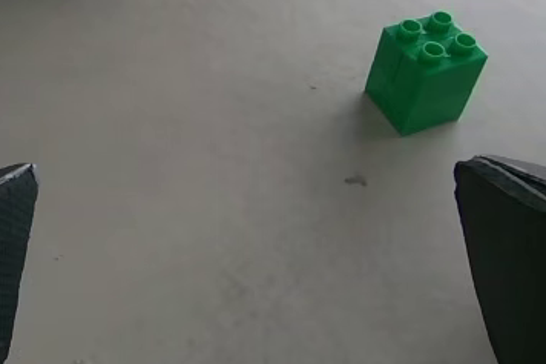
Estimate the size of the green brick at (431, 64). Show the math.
Actual size: about 4.7 cm
Endpoints: (379, 107), (468, 35)
Size in the image = sqrt((468 - 379)^2 + (107 - 35)^2) = 114 px
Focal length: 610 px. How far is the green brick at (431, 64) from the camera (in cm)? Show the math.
Depth = focal length * actual size / size in the image = 610 * 4.7 / 114 = 25.1 cm
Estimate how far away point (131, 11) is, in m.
0.310
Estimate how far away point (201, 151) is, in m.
0.249
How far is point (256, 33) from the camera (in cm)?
30.1
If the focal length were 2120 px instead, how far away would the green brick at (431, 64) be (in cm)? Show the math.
Depth = focal length * actual size / size in the image = 2120 * 4.7 / 114 = 87.4 cm
